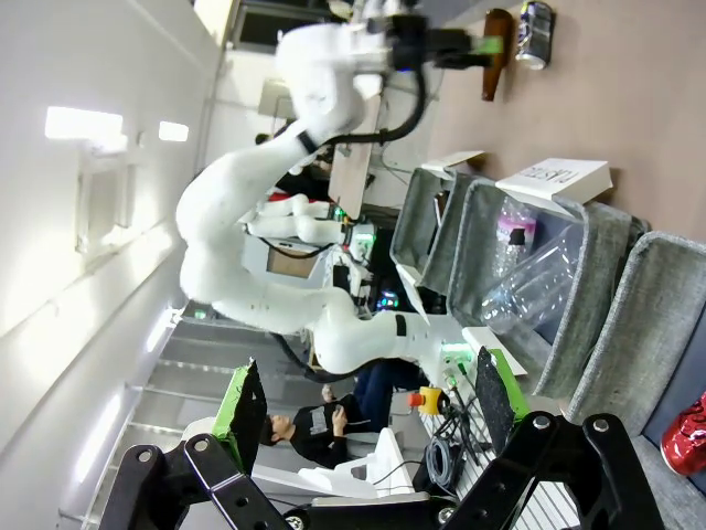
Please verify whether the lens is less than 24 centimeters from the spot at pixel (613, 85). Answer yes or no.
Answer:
no
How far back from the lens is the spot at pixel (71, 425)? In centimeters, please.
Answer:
255.4 centimeters
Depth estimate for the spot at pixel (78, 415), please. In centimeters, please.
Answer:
270.2 centimeters
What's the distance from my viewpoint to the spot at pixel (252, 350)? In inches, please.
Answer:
180.0 inches
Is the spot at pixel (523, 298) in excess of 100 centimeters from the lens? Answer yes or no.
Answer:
no
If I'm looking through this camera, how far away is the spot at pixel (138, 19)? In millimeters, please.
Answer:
2424 millimeters
